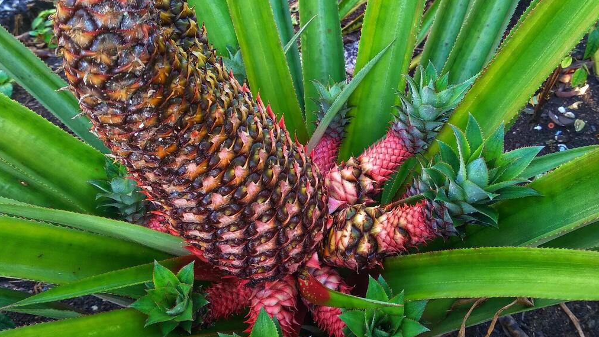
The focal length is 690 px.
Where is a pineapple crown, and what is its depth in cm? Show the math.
Position in the image: (475, 177)
Edges: (428, 199), (541, 147)
Span in pixels = sqrt((541 - 428)**2 + (199 - 147)**2) = 124 px
True span ~ 8.4 cm
Distance = focal length * true span / span in pixels = 690 * 8.4 / 124 = 46.7 cm
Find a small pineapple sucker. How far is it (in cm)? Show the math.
Position in the image: (398, 138)
Edges: (335, 204), (469, 80)
Span in pixels = sqrt((469 - 335)**2 + (204 - 80)**2) = 183 px
True span ~ 14.1 cm
Distance = focal length * true span / span in pixels = 690 * 14.1 / 183 = 53.2 cm
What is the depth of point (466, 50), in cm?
61.7
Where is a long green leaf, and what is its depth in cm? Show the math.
Position in the image: (100, 282)
Edges: (12, 305), (191, 259)
Span in pixels = sqrt((191 - 12)**2 + (305 - 259)**2) = 185 px
True span ~ 11.9 cm
Distance = focal length * true span / span in pixels = 690 * 11.9 / 185 = 44.4 cm
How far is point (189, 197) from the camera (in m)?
0.423
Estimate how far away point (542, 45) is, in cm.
50.3
